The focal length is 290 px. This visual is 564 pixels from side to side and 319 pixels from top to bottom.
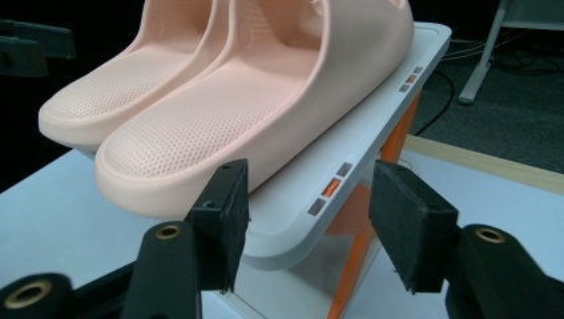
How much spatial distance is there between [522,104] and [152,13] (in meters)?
1.74

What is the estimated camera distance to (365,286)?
273 millimetres

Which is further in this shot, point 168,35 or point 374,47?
point 168,35

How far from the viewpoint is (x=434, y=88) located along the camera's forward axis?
5.318 feet

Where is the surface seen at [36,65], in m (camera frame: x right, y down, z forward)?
(-0.172, -0.066, 0.201)

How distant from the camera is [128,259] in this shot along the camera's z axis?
0.34m

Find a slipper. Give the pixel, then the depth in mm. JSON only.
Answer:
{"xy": [220, 126], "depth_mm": 137}

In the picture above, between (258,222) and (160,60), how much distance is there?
0.17 metres

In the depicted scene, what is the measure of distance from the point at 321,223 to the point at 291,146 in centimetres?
4.1

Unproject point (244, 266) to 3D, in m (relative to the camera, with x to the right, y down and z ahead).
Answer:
(-0.039, 0.111, 0.298)

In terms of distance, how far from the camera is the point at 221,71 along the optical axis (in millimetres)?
188

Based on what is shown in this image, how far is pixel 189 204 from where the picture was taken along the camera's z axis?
0.398 ft

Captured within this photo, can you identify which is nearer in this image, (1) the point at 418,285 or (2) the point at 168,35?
(1) the point at 418,285

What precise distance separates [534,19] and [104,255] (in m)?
1.98

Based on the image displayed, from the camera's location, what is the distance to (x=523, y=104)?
140.3 centimetres

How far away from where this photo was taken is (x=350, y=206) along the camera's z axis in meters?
0.17

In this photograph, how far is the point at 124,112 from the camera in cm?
17.7

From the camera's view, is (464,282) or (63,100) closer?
(464,282)
